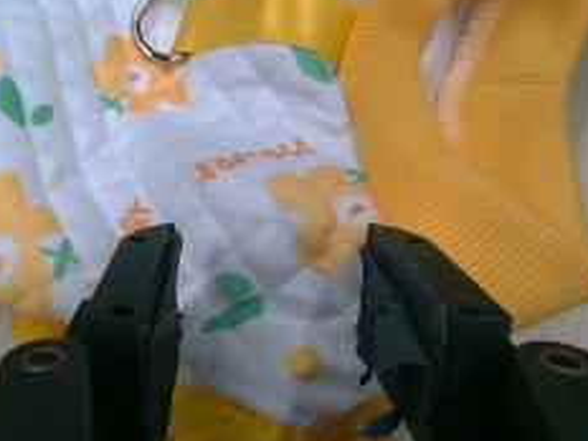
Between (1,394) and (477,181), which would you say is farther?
(477,181)

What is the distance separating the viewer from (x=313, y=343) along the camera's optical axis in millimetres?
94

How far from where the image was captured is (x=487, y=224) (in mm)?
104

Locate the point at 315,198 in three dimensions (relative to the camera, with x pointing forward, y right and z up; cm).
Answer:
(10.3, 0.4, 0.4)

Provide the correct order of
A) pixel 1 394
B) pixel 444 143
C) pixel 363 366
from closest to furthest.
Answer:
1. pixel 1 394
2. pixel 363 366
3. pixel 444 143

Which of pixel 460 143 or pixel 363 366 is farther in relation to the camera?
pixel 460 143

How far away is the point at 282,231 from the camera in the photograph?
11.1 centimetres

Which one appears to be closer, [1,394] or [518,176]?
[1,394]

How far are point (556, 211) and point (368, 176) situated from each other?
0.115 ft

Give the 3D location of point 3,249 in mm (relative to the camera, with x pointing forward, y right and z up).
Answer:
(102, -57, -6)

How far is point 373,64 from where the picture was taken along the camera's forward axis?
139 mm

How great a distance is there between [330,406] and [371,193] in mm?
43

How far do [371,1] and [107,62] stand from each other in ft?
0.23

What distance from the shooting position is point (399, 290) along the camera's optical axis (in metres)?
0.09

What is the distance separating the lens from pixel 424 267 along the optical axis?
0.09 meters

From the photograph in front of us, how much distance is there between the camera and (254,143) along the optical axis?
13.1cm

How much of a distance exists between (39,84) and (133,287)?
0.244ft

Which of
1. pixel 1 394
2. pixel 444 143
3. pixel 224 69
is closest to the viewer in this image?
pixel 1 394

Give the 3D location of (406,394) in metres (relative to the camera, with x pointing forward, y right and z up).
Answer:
(0.083, 0.016, -0.026)

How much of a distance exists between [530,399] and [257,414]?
1.86 inches

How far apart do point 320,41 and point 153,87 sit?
45 millimetres

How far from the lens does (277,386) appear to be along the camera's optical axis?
0.10m

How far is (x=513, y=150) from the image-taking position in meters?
0.14
